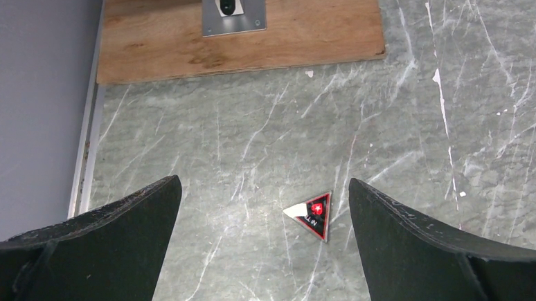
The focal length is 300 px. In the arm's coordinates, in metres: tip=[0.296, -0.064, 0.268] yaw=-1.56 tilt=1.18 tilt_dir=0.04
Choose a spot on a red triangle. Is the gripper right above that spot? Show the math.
Red triangle: pixel (312, 215)
Where the gripper would land: (286, 217)
Gap right in the image ≈ 0.033 m
Gap up in the image ≈ 0.003 m
Image right, in the arm's axes = (cos(yaw), sin(yaw)) = (cos(-1.56), sin(-1.56)) = (0.011, -1.000)
Image up, in the arm's axes = (-sin(yaw), cos(yaw)) = (1.000, 0.011)
Move = gap right × image right + gap up × image up = 0.033 × (0.011, -1.000) + 0.003 × (1.000, 0.011) = (0.003, -0.033) m
Target = tip + move = (0.296, -0.064) + (0.003, -0.033) = (0.299, -0.097) m
Distance to move = √(0.003² + (-0.033)²) = 0.033 m
Lined up (within 0.02 m)? 0.033 ≥ 0.02, so no
